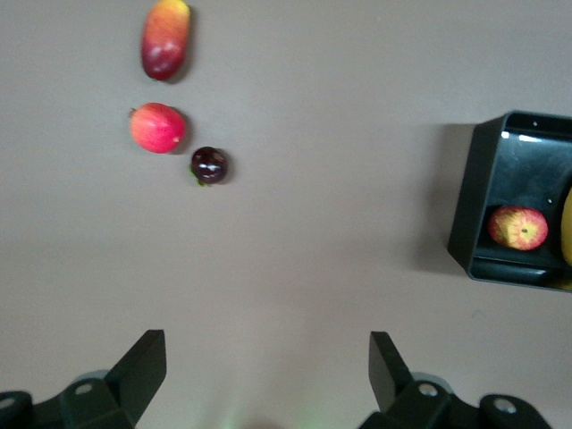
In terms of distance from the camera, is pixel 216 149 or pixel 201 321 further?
pixel 201 321

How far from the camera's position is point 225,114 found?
57.2 cm

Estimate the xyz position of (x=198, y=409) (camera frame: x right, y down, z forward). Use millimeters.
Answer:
(-179, 381, 684)

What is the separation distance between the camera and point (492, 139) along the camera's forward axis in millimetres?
484

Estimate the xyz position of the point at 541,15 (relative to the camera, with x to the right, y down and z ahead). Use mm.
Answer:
(382, -307, 523)

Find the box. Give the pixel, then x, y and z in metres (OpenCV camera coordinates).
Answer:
(478, 206), at (0.275, -0.018, 0.500)

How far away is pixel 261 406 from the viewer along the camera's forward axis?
675mm

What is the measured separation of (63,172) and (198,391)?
47.9cm

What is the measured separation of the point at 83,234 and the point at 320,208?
1.414 feet

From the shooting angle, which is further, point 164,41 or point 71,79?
point 71,79

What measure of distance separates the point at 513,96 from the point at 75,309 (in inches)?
33.71

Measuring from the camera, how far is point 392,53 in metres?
0.542

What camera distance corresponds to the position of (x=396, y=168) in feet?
1.892

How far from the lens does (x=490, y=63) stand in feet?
1.767

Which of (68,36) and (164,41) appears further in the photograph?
(68,36)

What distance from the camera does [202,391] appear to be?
2.218ft

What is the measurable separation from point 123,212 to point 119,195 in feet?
0.101

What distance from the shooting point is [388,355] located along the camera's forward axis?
0.417ft

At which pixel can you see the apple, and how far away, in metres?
(518, 228), 0.520 metres
